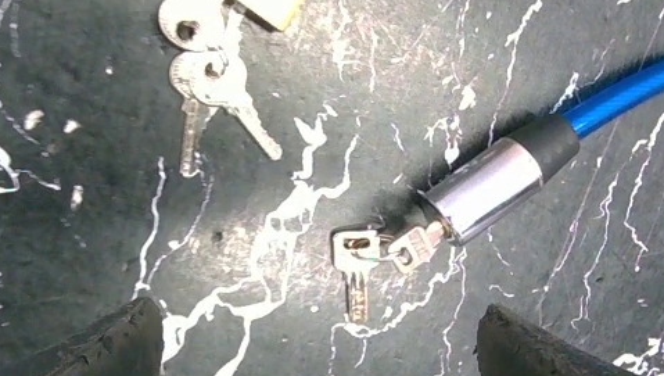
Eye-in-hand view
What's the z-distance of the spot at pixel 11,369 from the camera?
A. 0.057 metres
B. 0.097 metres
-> B.
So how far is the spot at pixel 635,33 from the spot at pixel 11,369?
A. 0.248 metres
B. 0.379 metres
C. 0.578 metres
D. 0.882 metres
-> A.
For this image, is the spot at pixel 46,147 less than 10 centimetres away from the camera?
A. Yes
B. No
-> B.
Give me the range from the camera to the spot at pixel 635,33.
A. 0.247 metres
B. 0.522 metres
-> A.
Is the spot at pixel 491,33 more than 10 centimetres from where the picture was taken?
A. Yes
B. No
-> A.
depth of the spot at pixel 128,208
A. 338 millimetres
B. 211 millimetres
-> B.
